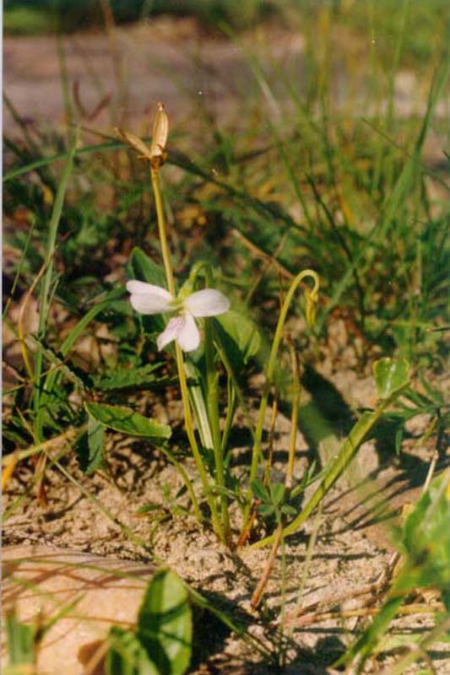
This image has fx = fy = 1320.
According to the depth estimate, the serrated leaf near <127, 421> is 0.28 m from the camera.
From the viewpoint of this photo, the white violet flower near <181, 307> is 0.25 m away.
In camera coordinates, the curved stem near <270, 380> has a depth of 0.27 m.
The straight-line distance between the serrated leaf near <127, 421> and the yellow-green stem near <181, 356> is 0.02 m.
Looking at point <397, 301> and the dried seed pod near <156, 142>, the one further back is point <397, 301>.
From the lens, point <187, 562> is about 0.28 m away.
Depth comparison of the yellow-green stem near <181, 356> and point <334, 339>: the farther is point <334, 339>.
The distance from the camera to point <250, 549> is 0.28 m.
